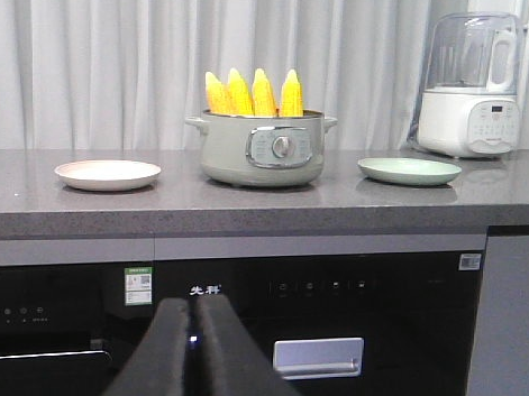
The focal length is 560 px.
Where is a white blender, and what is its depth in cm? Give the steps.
Pixel: (468, 119)
Endpoints: (468, 156), (471, 13)
Apparent span = √((471 - 468)² + (156 - 13)²) = 143 px
Real span ≈ 36.3 cm
Distance from the camera = focal length · real span / apparent span = 560 · 36.3 / 143 = 142.2 cm
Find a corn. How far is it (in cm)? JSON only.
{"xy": [291, 94], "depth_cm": 112.0}
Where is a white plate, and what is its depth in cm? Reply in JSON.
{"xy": [401, 175], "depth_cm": 107.2}
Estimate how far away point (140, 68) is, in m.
1.423
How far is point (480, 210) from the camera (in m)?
0.958
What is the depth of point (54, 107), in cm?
143.0
